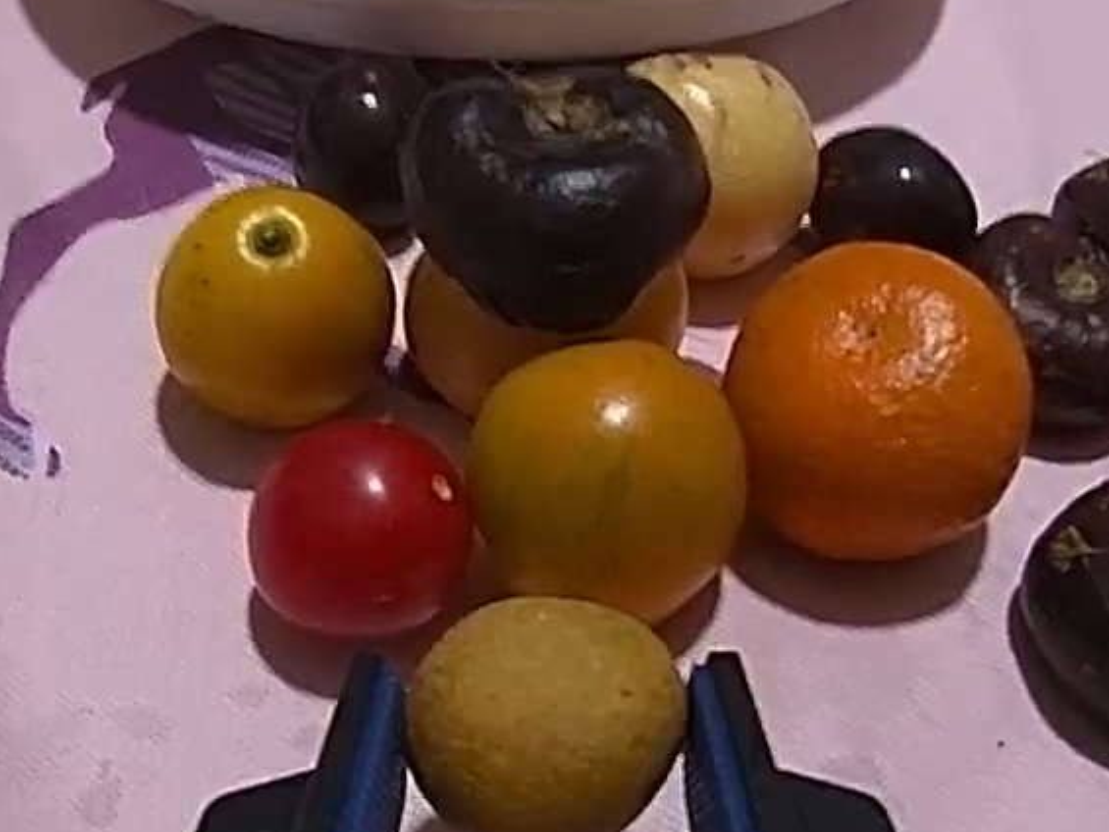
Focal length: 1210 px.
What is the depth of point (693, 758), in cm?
11.3
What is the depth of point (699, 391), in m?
0.15
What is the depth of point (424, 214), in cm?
16.1
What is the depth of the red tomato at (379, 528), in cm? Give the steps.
Physical span ≈ 2.9 cm
Edge pixels: (248, 528), (472, 528)
Span in the image = 472 - 248 = 224 px
Distance = focal length × physical span / span in the image = 1210 × 2.9 / 224 = 15.7 cm
